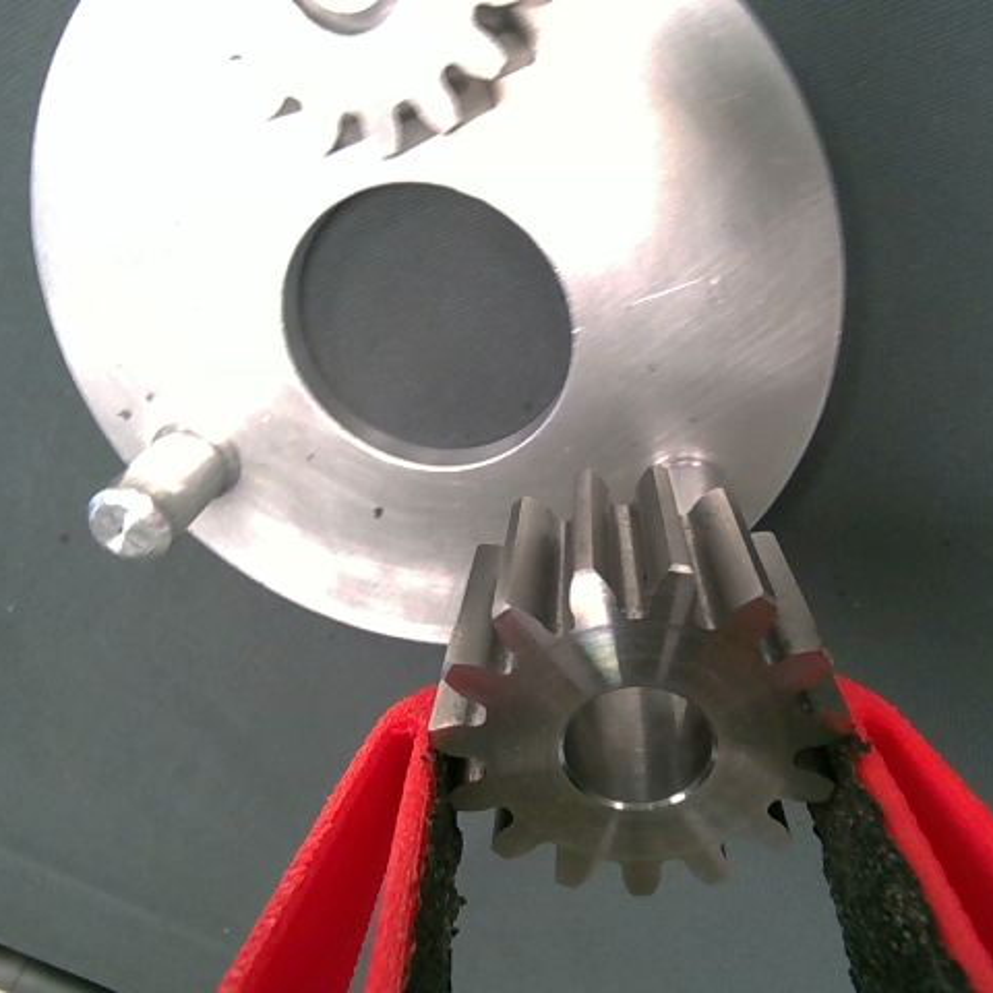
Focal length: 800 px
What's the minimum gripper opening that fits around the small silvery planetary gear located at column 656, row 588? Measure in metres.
0.037 m wide.

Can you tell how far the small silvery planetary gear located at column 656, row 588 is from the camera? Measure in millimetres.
Around 74 mm.

